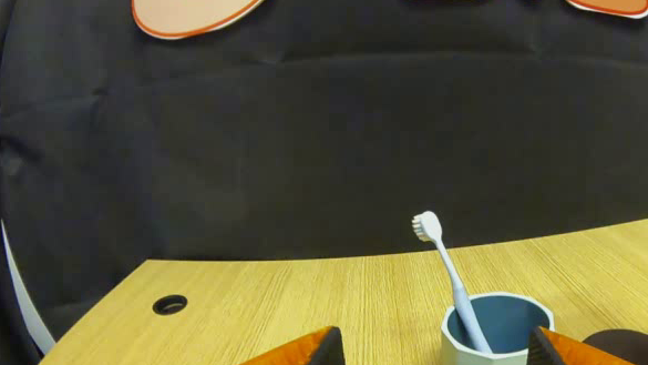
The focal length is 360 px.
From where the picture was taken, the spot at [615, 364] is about 7.5 centimetres away.
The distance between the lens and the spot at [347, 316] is 40.6 centimetres.
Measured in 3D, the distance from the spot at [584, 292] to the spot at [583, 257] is 10.0 centimetres.
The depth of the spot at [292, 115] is 47.8 centimetres.
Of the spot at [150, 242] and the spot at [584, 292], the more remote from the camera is the spot at [150, 242].
